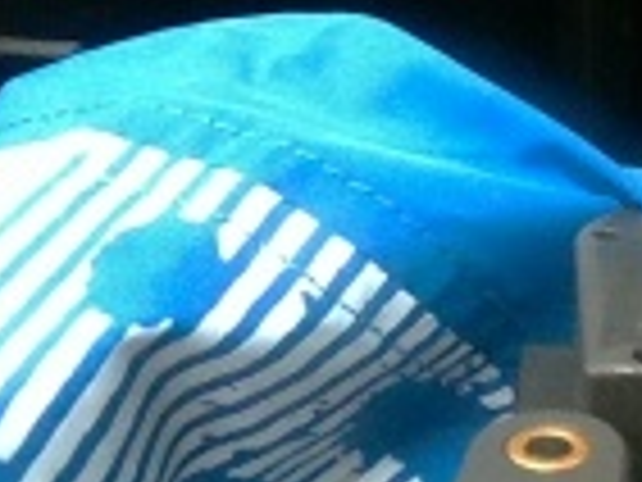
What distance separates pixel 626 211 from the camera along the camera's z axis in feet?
0.45

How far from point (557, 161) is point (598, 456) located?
7.7cm

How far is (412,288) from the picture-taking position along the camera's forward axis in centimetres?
12.4

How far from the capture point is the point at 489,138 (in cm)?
14.4

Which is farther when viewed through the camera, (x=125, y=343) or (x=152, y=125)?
(x=152, y=125)

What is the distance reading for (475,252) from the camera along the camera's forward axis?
130mm

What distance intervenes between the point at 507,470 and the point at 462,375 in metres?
0.06

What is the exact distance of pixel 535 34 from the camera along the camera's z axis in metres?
1.60

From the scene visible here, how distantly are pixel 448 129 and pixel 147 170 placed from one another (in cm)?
4.5

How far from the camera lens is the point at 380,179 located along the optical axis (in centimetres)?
12.5

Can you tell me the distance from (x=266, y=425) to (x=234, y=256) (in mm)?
22

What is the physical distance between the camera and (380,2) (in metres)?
1.44

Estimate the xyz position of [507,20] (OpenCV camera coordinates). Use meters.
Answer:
(0.299, -0.353, 1.560)

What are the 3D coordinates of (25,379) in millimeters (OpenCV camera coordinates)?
(-27, 13, 102)

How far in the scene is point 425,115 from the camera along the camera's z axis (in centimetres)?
14.5

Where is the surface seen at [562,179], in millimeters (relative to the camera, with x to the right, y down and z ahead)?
(35, -9, 142)

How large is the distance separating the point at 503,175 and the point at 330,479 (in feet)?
0.16

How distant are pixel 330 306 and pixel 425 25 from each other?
142.1 cm

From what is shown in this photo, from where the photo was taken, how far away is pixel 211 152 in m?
0.12
